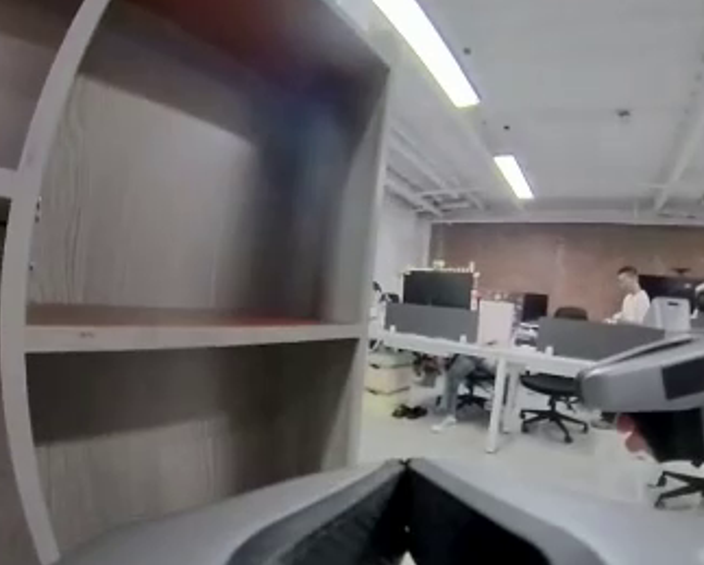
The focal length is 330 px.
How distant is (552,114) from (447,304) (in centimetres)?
203.4

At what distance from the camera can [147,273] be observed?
0.273 metres

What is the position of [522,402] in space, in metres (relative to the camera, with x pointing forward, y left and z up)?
(3.022, -1.762, -1.254)

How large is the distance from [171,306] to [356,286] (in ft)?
0.571

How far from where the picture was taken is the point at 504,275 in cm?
429.1

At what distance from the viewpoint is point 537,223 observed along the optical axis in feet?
13.399

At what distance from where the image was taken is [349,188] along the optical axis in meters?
0.332

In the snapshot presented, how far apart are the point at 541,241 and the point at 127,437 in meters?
4.744

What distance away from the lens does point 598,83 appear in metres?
1.959

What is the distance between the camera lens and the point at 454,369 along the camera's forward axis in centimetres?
263.0

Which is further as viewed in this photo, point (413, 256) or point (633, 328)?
point (413, 256)

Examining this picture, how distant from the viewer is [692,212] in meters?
2.898

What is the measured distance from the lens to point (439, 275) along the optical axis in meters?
2.495

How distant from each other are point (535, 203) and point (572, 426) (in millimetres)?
2963

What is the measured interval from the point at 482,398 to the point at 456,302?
1266mm

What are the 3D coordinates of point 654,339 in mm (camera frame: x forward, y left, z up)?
(1453, -1777, -313)

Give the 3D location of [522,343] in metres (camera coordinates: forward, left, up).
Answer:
(2.091, -1.186, -0.423)

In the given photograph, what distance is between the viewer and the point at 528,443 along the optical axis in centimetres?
215.6

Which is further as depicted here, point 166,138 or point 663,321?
point 663,321

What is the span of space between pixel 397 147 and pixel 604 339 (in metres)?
2.781

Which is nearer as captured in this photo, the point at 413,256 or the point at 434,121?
the point at 434,121

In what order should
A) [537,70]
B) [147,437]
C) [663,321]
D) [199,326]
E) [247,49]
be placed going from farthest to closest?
[537,70] → [663,321] → [247,49] → [147,437] → [199,326]

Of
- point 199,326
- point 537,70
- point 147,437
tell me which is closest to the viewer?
point 199,326
